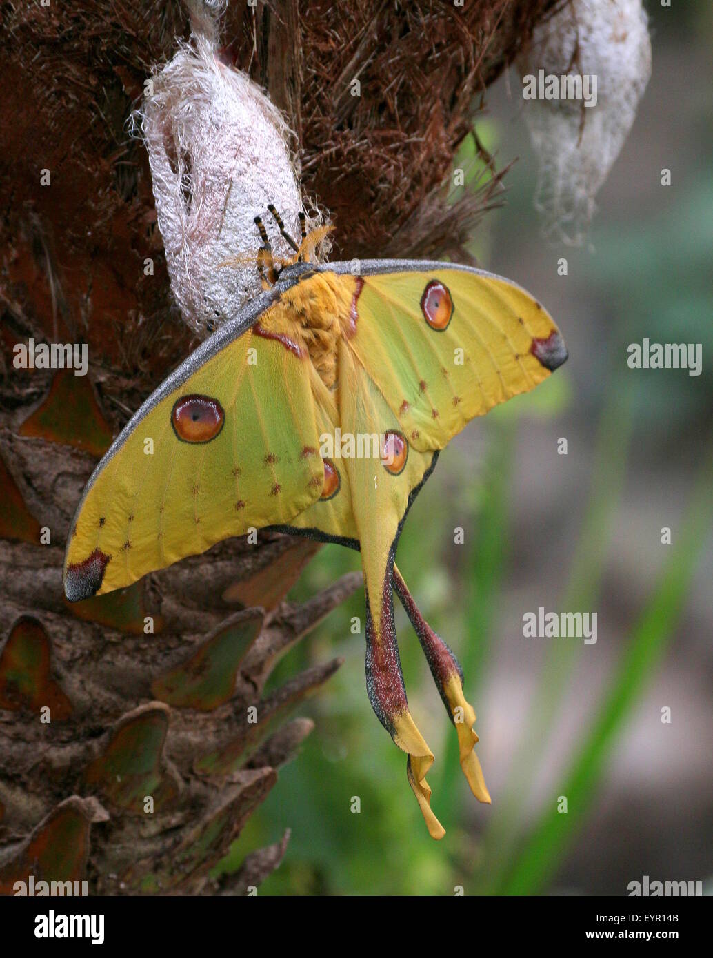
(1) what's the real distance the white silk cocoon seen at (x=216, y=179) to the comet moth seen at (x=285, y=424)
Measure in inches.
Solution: 3.0 inches
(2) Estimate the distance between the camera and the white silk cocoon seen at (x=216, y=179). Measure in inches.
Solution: 16.5 inches
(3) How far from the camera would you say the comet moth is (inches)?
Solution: 17.3 inches
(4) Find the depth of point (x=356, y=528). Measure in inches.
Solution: 18.0 inches
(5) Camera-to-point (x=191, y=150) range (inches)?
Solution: 16.5 inches
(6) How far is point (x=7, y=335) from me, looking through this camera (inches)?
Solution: 17.5 inches
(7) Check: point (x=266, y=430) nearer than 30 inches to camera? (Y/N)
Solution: Y
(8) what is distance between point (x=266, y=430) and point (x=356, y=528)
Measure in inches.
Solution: 1.8 inches
